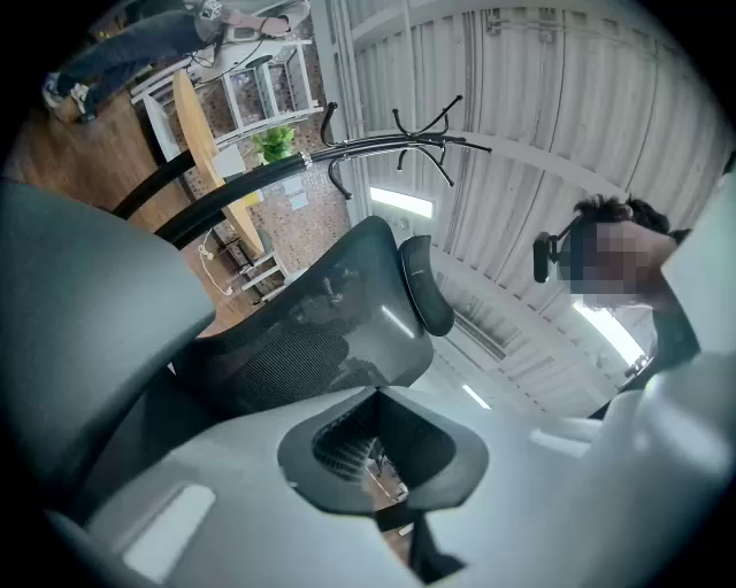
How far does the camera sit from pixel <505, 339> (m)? About 2.31 m
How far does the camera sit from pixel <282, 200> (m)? About 2.32 m
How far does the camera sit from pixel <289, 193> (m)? About 2.32 m
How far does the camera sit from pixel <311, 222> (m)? About 2.82 m
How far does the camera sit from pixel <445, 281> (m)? About 2.81 m
